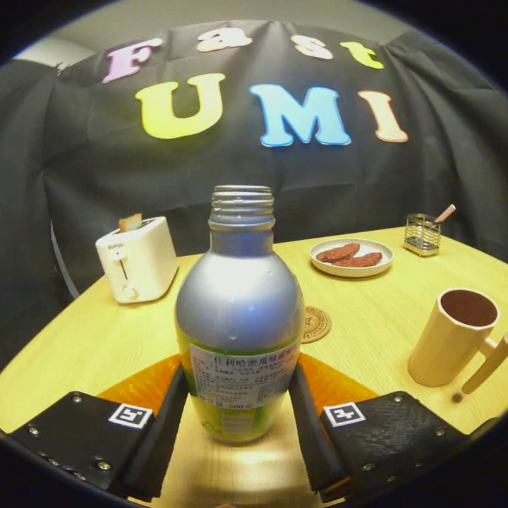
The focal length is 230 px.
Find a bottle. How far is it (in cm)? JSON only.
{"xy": [238, 310], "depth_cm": 8.5}
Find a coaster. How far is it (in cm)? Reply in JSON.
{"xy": [315, 324], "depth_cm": 30.6}
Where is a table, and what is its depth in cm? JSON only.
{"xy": [388, 332], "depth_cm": 25.8}
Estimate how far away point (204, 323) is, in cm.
8.8
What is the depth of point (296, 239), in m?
0.75
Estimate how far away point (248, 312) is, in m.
0.09
